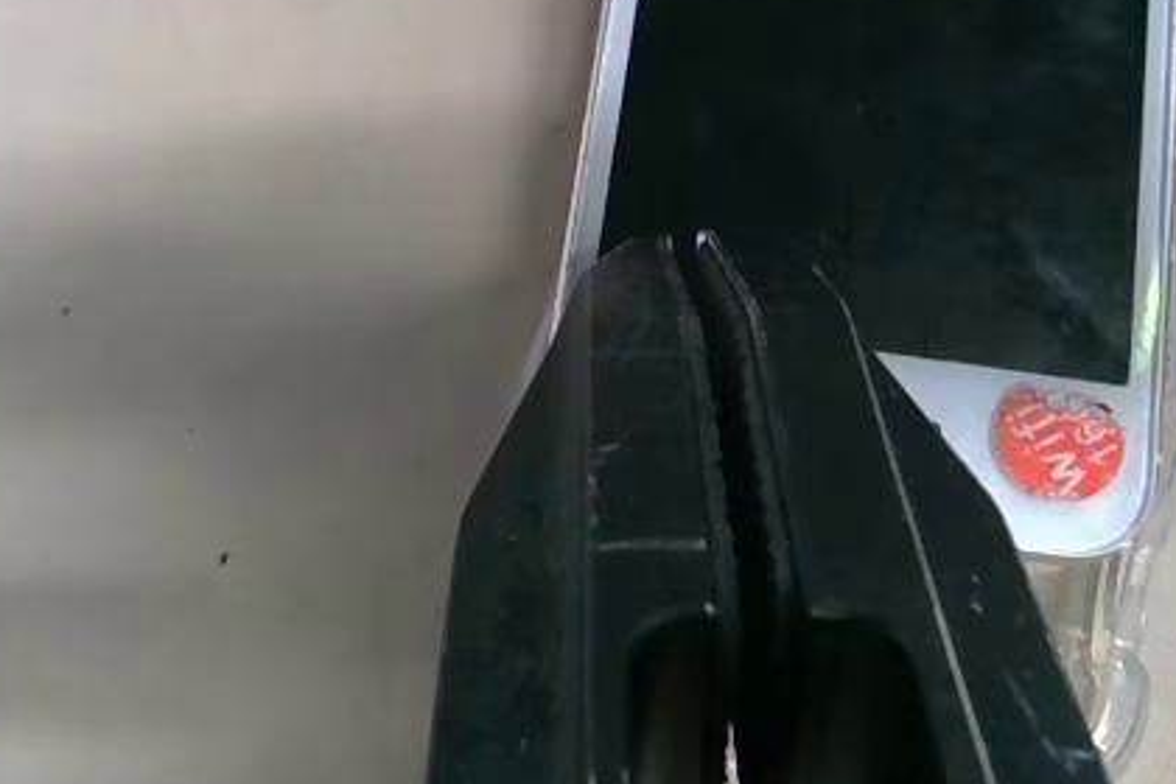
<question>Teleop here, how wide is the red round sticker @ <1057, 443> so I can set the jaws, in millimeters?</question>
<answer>It measures about 11 millimeters.</answer>
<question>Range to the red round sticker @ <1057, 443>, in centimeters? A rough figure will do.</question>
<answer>The depth is 10 centimeters.</answer>
